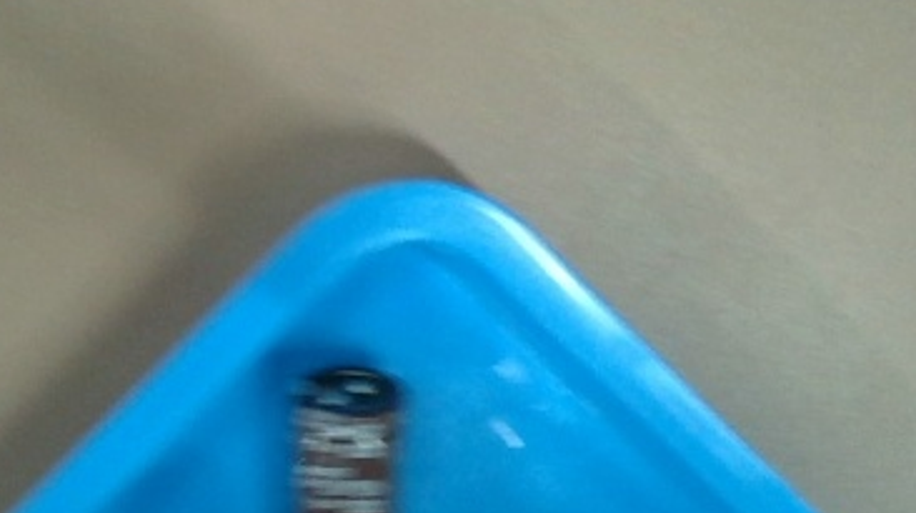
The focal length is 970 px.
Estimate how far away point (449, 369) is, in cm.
26.2
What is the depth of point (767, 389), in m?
0.27
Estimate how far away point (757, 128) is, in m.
0.25
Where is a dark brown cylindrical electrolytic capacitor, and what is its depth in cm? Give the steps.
Location: (344, 406)
Edges: (296, 495), (391, 495)
Size in the image = 391 − 296 = 95 px
Actual size ≈ 2.4 cm
Distance = focal length × actual size ÷ size in the image = 970 × 2.4 ÷ 95 = 24.5 cm
